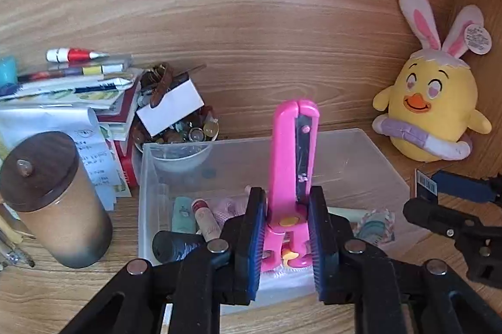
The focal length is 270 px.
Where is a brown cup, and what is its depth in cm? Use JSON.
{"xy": [66, 215], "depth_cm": 15.2}
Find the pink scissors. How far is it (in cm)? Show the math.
Location: (296, 118)
Edges: (268, 184), (310, 187)
Size in the image = √((310 − 268)² + (187 − 184)²) = 42 px
True size ≈ 1.7 cm
Distance from the camera = focal length × true size ÷ size in the image = 270 × 1.7 ÷ 42 = 10.9 cm
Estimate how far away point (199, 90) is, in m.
0.352
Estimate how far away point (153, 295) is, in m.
0.060
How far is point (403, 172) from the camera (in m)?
0.392
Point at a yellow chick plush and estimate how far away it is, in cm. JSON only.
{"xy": [431, 101], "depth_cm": 34.9}
